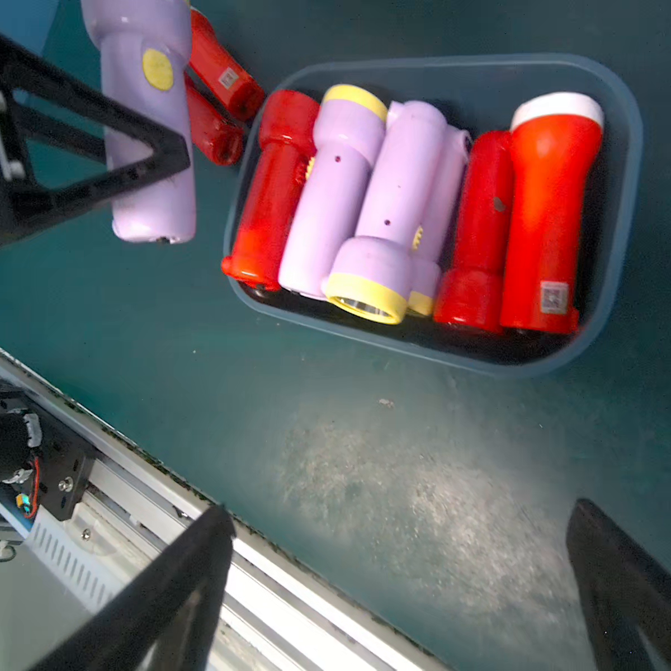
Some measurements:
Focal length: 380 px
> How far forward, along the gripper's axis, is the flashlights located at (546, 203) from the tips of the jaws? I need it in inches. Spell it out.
six inches
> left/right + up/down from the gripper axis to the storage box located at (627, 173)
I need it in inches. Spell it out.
five inches to the right; three inches up
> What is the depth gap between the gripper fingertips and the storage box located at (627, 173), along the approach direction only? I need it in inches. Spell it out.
five inches
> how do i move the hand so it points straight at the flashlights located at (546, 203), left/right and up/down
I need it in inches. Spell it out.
three inches to the right; two inches up
